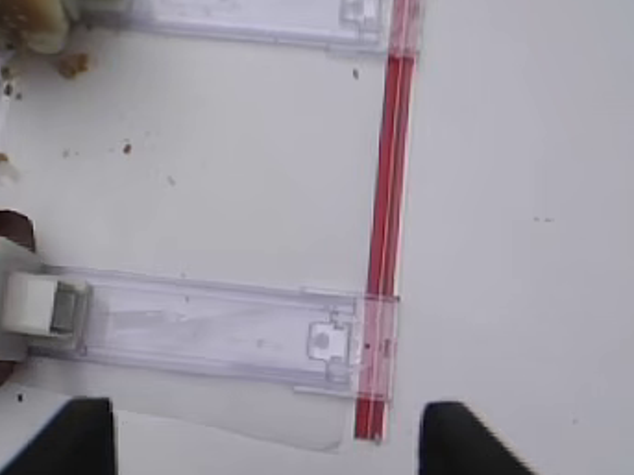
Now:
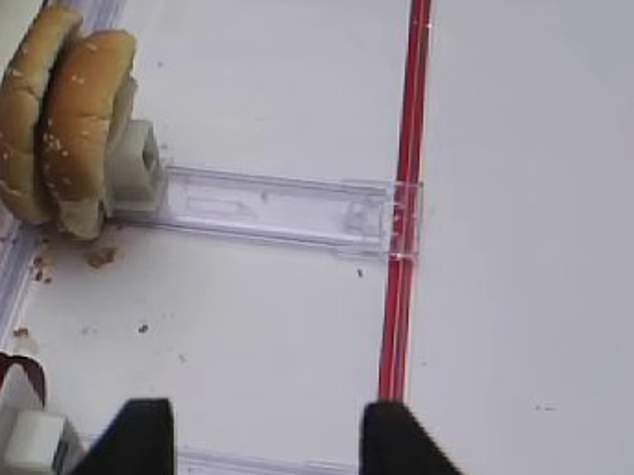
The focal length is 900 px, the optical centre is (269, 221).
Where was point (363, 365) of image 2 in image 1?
[357, 177]
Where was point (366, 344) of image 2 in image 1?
[362, 158]
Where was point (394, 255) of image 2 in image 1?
[394, 53]
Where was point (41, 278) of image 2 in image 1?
[11, 92]
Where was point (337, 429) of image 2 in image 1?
[332, 251]
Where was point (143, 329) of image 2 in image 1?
[127, 150]
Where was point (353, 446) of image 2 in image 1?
[349, 267]
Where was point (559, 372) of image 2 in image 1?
[562, 180]
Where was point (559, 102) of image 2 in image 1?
out of view
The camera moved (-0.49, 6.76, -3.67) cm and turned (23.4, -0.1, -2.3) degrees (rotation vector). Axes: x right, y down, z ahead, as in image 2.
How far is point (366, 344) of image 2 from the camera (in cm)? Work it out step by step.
Same point in image 1: (362, 158)
Lens distortion: small
Corrected for the turn = (362, 158) rotated by (-23.4, 0.1, 2.3) degrees = (364, 542)
Parallax in y = 542 - 344 = 198 px
Pixels from centre = 542 - 221 = 321 px
Depth = (focal length * move down - pixels from centre * move ahead) / parallax = (900 * 6.76 - 321 * (-3.67)) / 198 = (6084 - (-1178.07)) / 198 = 7262.07 / 198 = 36.7 cm
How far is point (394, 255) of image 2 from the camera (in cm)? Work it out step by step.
Same point in image 1: (394, 53)
Lens distortion: small
Corrected for the turn = (394, 53) rotated by (-23.4, 0.1, 2.3) degrees = (396, 431)
Parallax in y = 431 - 255 = 176 px
Pixels from centre = 431 - 221 = 210 px
Depth = (focal length * move down - pixels from centre * move ahead) / parallax = (900 * 6.76 - 210 * (-3.67)) / 176 = (6084 - (-770.7)) / 176 = 6854.7 / 176 = 38.9 cm
